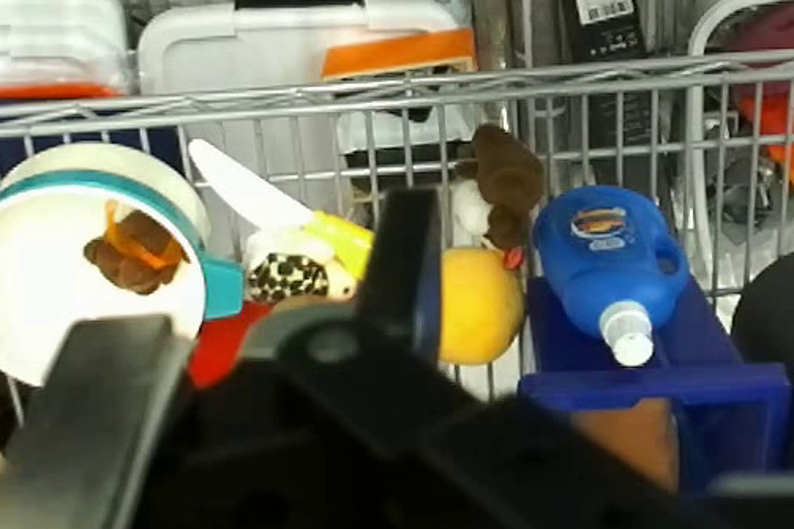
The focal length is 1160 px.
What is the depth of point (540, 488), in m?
0.087
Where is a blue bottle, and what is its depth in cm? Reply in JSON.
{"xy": [613, 262], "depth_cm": 59.6}
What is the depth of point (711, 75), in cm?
64.9
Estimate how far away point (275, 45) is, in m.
1.027
